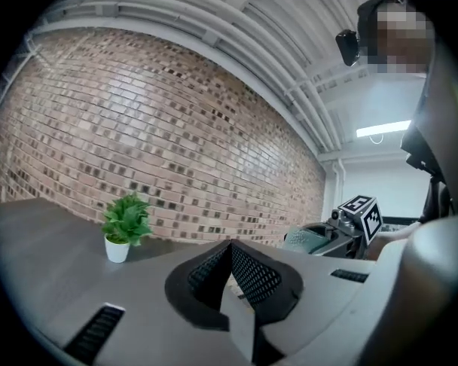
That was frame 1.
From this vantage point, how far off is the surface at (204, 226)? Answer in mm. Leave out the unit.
796
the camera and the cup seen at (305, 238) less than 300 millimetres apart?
yep
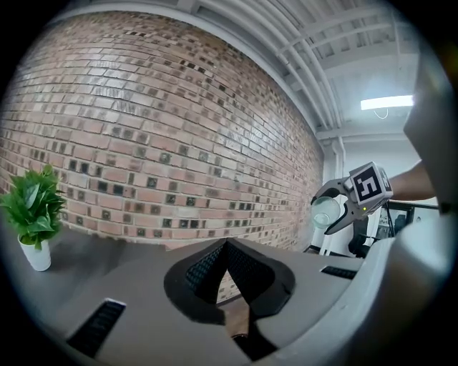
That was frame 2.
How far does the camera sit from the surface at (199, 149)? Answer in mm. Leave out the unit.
526
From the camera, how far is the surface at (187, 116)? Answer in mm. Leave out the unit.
476
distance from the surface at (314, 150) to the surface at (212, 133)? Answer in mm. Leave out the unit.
2018
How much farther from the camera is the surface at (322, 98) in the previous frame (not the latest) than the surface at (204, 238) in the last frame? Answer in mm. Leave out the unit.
555
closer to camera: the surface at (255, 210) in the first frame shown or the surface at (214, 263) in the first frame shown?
surface at (214, 263) in the first frame shown
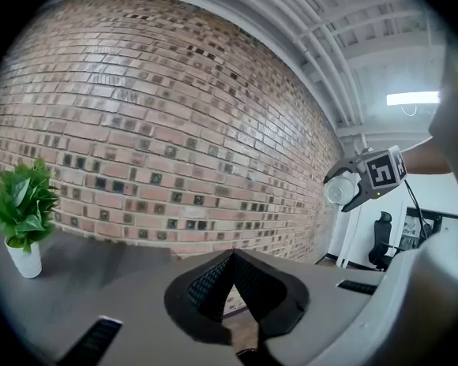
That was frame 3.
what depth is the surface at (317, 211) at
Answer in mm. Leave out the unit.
1218
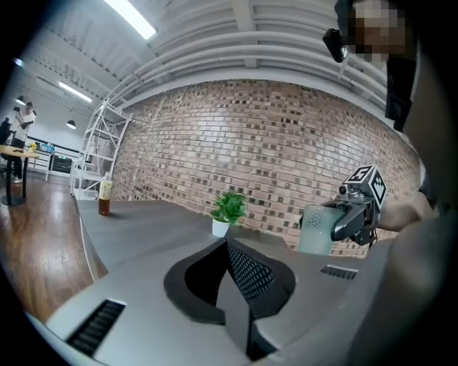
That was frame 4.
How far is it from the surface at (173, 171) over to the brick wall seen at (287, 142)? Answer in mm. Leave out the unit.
1138
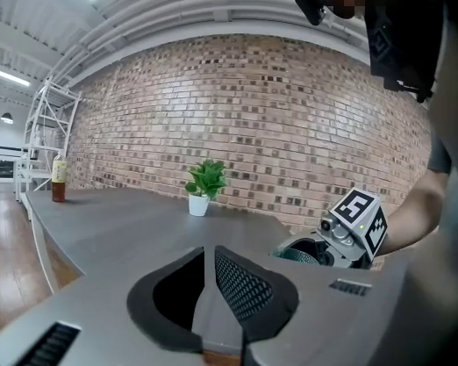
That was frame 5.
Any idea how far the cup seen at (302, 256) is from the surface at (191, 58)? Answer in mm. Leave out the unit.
1514
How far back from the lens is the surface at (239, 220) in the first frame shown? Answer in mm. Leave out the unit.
958
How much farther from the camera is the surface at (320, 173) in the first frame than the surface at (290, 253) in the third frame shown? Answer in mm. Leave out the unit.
1167
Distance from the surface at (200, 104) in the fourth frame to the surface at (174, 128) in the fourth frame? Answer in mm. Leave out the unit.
408
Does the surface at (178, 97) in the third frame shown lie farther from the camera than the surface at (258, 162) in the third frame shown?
nope
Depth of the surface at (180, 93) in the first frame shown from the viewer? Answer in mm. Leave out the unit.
680
